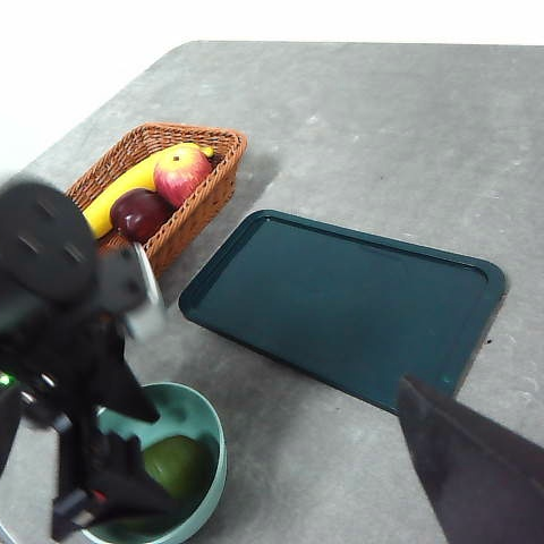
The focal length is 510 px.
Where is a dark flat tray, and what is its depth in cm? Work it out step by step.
Location: (346, 299)
Endpoints: (224, 242), (476, 353)
Apparent span = √((476 - 224)² + (353 - 242)²) = 275 px
Physical span ≈ 27.1 cm
Distance = focal length · physical span / apparent span = 510 · 27.1 / 275 = 50.3 cm
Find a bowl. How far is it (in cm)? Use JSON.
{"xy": [206, 426], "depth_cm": 39.3}
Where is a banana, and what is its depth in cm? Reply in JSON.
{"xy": [134, 181], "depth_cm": 61.8}
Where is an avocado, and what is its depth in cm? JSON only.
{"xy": [178, 466], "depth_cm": 36.3}
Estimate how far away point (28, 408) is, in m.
0.278
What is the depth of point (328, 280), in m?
0.489
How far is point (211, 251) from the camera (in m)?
0.575
